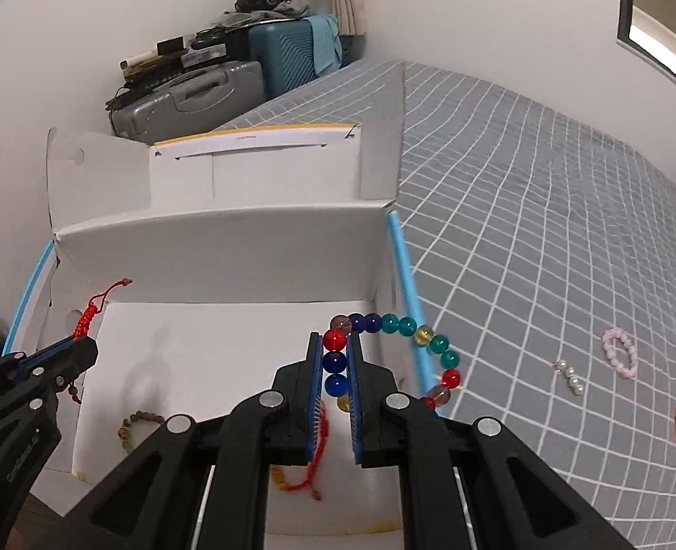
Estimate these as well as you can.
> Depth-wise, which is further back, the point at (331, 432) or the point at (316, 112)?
It's the point at (316, 112).
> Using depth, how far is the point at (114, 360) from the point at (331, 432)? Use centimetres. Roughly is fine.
approx 24 cm
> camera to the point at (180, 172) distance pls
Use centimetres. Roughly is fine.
It's 40 cm away.
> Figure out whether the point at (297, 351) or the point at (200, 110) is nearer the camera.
The point at (297, 351) is nearer the lens.
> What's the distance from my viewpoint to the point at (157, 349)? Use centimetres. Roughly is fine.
Close to 26 cm.
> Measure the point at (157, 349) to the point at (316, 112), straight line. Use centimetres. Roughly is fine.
roughly 66 cm
